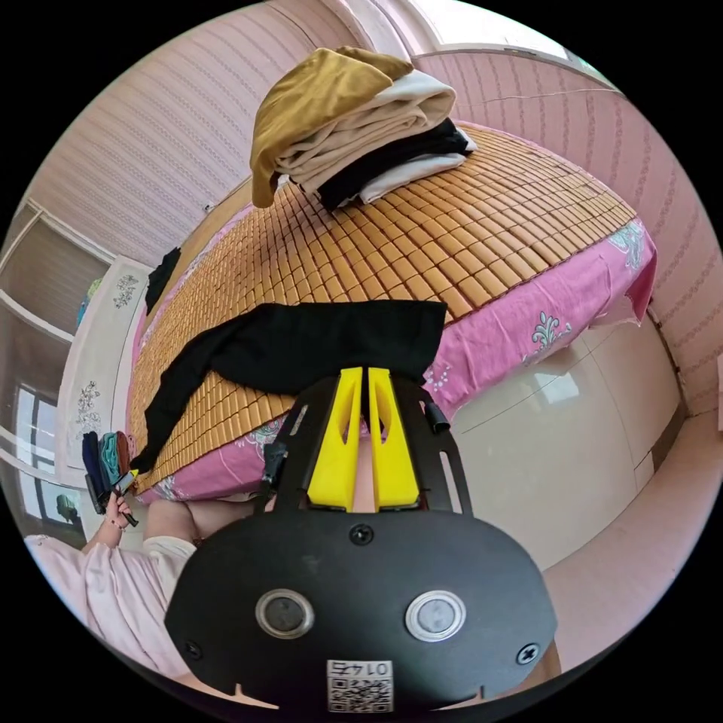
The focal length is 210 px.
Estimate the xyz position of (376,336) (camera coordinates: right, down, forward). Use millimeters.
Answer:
(13, -34, 214)

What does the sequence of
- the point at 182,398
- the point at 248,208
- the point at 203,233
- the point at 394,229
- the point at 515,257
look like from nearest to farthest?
the point at 515,257
the point at 394,229
the point at 182,398
the point at 248,208
the point at 203,233

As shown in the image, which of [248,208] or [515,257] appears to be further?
[248,208]

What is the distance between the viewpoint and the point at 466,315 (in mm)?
185

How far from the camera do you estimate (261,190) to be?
0.211 meters

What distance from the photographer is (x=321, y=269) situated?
0.283 m

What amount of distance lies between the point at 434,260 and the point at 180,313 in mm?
778

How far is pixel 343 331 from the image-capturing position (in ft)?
0.757

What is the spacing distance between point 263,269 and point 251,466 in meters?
0.347

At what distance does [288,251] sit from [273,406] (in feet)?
0.926

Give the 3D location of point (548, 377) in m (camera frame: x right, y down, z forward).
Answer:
(0.544, 0.024, 0.481)

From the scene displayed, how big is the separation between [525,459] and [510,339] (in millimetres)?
509

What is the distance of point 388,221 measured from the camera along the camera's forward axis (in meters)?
0.261

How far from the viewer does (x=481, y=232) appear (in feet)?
0.654

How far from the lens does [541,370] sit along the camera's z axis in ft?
1.623

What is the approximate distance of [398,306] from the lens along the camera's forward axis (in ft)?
0.698

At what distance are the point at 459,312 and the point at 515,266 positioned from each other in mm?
86

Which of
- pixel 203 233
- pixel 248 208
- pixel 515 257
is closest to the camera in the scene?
pixel 515 257

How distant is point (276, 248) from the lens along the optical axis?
0.367 meters

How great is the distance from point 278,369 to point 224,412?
13.5 centimetres

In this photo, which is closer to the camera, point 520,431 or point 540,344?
point 540,344

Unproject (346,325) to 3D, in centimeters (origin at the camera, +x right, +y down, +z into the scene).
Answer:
(-1.9, -4.9, 23.1)

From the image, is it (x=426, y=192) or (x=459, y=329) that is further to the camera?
(x=426, y=192)
